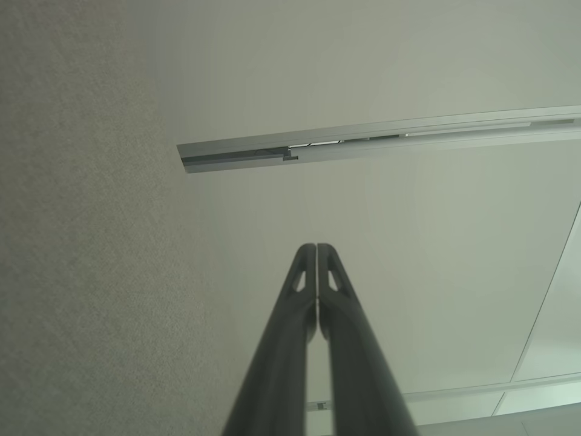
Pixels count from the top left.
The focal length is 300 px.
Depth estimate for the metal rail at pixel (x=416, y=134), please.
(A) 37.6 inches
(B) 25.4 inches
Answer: (B)
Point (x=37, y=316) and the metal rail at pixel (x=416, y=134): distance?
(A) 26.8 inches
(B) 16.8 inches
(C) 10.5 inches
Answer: (A)
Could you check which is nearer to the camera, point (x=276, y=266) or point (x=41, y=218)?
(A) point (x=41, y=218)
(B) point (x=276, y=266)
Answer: (A)
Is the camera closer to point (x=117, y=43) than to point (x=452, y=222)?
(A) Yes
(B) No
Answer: (A)
